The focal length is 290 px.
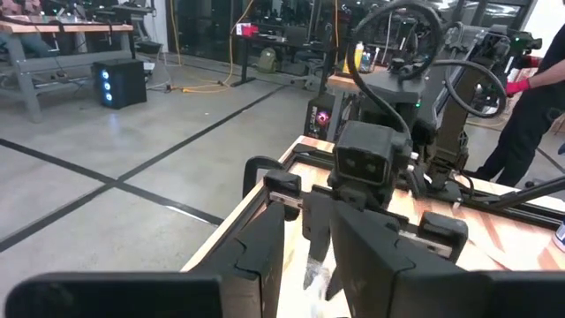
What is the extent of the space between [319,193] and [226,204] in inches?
72.71

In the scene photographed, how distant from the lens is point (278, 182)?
0.29 m

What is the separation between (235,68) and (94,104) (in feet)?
8.52

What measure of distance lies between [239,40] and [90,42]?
2378 mm

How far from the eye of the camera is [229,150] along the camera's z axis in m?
2.76

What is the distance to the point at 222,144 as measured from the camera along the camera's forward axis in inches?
112.44

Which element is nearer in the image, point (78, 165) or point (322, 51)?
point (78, 165)

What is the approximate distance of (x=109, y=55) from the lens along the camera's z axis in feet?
11.02

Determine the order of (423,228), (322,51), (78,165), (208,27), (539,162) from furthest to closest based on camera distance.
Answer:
(208,27) → (322,51) → (539,162) → (78,165) → (423,228)

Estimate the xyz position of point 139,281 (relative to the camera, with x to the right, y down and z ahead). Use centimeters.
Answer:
(-1.8, 1.5, 3.5)

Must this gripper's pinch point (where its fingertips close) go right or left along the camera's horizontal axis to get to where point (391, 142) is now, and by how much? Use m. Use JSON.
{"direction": "right", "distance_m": 0.079}

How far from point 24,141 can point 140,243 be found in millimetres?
1774

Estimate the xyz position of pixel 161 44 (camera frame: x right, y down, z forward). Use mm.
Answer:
(-2146, -2038, 4946)

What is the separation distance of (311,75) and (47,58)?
3582 millimetres

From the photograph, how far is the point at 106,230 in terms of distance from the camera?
167.4 centimetres

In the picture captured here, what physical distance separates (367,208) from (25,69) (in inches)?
140.25

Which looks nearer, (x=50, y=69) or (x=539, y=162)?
(x=50, y=69)

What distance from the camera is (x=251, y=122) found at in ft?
11.34

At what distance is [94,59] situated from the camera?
3167 millimetres

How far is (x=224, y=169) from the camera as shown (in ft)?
8.05

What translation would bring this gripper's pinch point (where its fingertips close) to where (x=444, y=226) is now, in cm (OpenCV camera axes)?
(11.8, 3.3, 11.7)

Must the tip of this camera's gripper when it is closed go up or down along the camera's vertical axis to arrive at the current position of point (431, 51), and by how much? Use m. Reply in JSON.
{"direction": "up", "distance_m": 0.124}

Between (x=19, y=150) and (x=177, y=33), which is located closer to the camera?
(x=19, y=150)

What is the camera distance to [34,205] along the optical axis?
1782mm

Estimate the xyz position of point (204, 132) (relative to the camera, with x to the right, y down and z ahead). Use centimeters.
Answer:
(-85.5, -31.7, 305.7)

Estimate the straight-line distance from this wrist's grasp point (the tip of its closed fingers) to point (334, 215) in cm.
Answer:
1.1

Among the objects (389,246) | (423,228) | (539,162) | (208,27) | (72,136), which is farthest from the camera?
(208,27)
